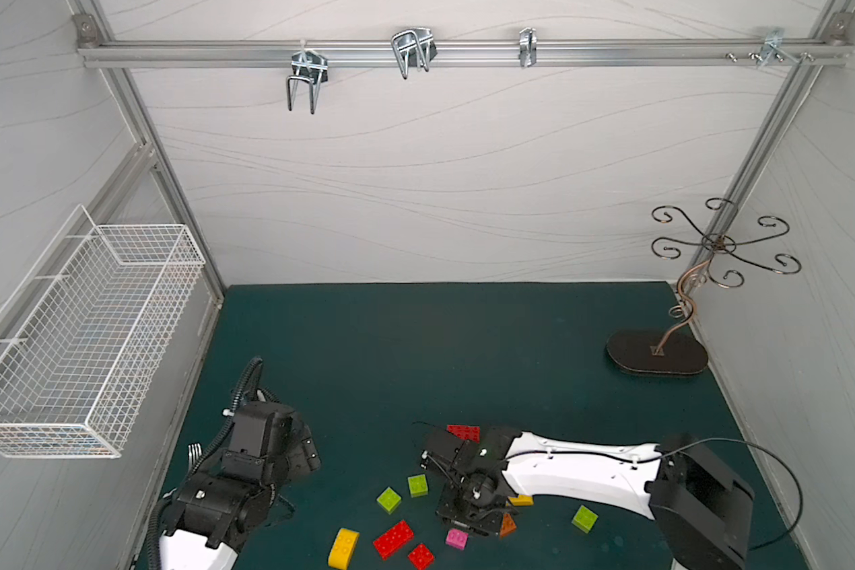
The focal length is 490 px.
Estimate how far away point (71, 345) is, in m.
0.716
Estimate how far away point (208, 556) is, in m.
0.469
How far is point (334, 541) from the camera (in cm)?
83.2
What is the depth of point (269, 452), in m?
0.570
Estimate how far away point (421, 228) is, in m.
1.142
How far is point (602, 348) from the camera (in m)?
1.122
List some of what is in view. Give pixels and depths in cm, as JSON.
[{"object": "red small lego brick", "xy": [421, 557], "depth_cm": 81.3}, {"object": "white wire basket", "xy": [68, 361], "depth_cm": 69.9}, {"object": "yellow lego brick", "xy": [346, 540], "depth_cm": 83.2}, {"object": "black metal hook stand", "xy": [639, 350], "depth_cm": 110.0}, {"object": "red long lego brick", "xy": [390, 543], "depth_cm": 82.6}]
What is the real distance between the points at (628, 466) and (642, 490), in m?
0.030
